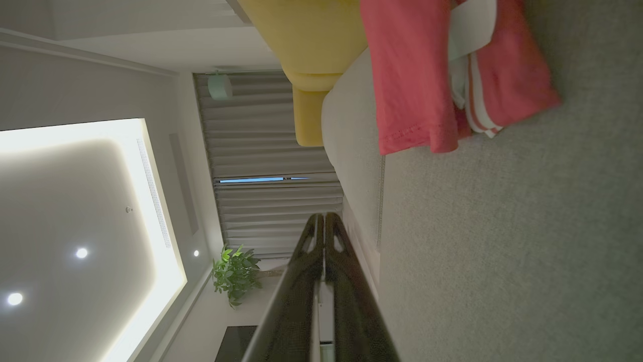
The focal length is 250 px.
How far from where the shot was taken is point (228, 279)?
338.5cm

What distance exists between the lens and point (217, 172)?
3838 millimetres

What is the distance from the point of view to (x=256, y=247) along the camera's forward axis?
4.311m

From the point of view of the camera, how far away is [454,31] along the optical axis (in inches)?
5.25

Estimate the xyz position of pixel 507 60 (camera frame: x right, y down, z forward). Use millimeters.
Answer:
(88, -67, 114)

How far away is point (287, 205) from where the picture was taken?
406.1 cm

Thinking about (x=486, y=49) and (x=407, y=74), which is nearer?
(x=486, y=49)

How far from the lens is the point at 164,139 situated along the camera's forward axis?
3.139 metres

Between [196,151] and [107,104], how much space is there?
4.656ft

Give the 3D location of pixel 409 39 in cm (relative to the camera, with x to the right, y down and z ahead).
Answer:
(5.4, -10.0, 15.1)

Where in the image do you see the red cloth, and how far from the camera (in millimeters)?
(422, 75), 149 millimeters

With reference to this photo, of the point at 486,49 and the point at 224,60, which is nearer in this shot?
the point at 486,49

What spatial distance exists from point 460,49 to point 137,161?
3.204 m

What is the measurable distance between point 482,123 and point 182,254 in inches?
160.74

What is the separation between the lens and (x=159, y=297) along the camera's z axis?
2783mm

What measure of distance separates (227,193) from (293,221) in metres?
1.160

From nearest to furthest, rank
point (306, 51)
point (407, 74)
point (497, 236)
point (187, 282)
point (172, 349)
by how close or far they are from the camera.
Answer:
point (497, 236) < point (407, 74) < point (306, 51) < point (172, 349) < point (187, 282)

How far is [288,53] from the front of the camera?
898 millimetres
